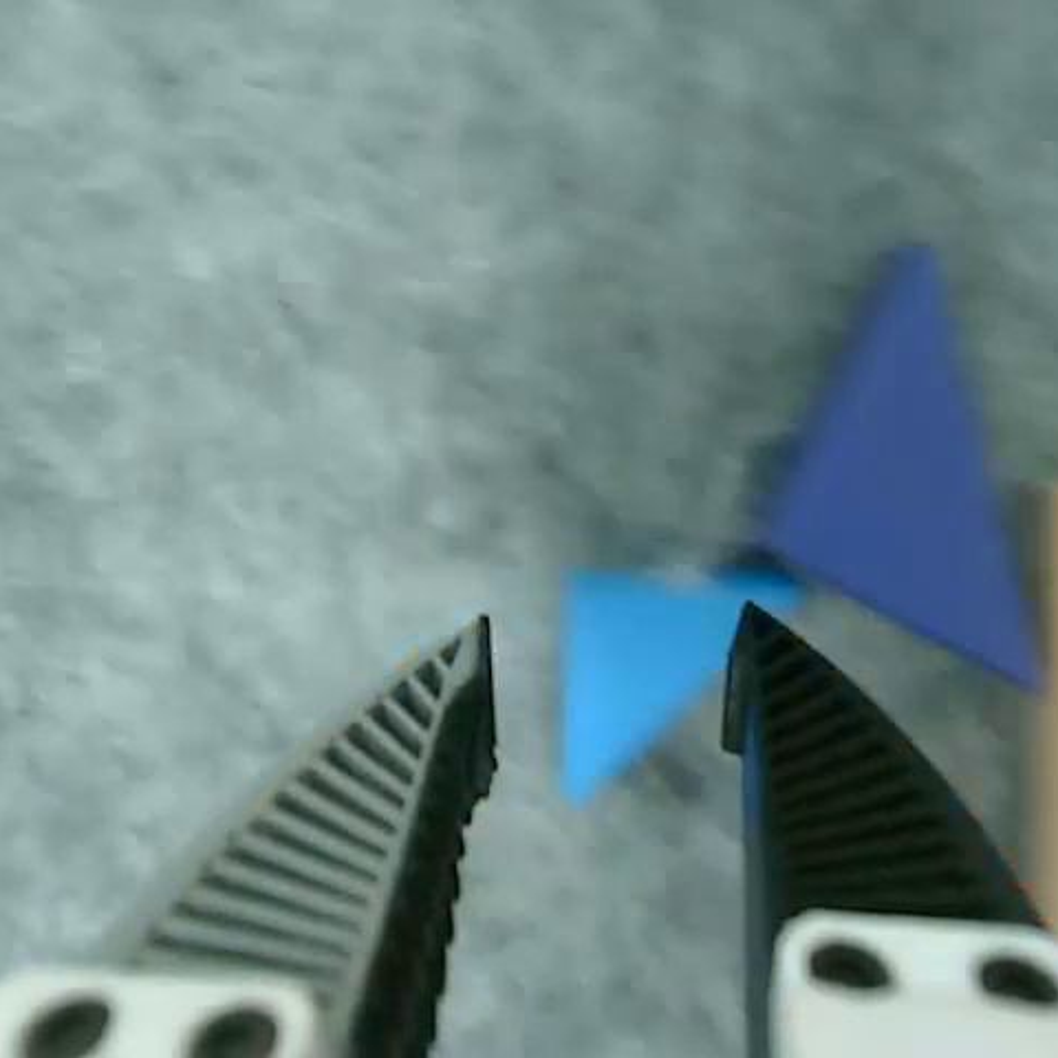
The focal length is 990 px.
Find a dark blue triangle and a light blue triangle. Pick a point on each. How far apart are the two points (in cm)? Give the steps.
Dark blue triangle: at (887, 505), depth: about 14.0 cm
Light blue triangle: at (646, 638), depth: about 14.9 cm
Gap across the image: about 3.9 cm
Depth gap = 14.9 - 14.0 = 0.9 cm
Straight-line distance = sqrt(gap across the image^2 + depth gap^2) = sqrt(3.9^2 + 0.9^2) = 4.0 cm
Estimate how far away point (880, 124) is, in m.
0.136
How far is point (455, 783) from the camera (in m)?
0.108
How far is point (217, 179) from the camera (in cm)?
13.7
